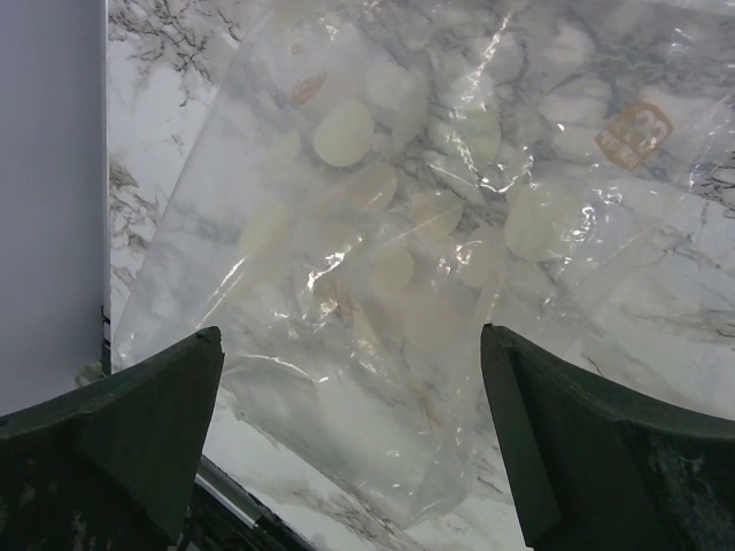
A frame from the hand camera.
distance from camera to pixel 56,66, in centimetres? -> 37.0 centimetres, roughly.
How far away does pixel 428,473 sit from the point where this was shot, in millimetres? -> 287 millimetres, roughly.
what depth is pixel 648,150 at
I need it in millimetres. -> 184 millimetres.
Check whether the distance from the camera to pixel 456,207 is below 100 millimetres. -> No
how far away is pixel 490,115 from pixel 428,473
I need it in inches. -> My estimate is 8.5 inches.
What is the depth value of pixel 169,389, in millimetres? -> It's 109 millimetres away.
